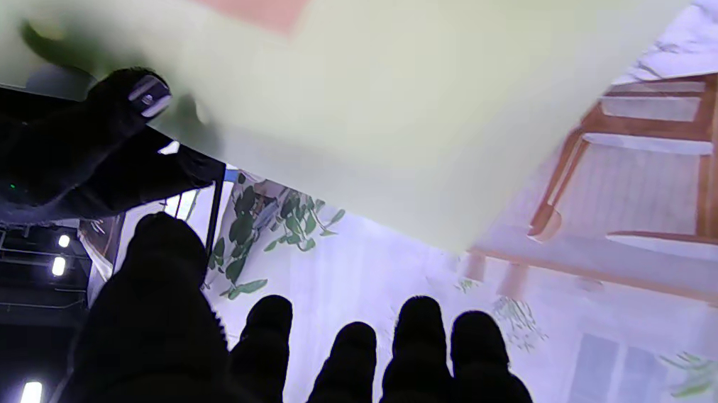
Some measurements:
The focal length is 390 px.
[request] I'd like the distance from the camera to pixel x=261, y=76. In inches, please.
[reply] 6.5 inches.
[request] I'd like the distance from the camera to pixel x=611, y=240. In inches, please.
[reply] 20.3 inches.
[request] I'd like the distance from the camera to pixel x=716, y=60. In inches, please.
[reply] 12.6 inches.
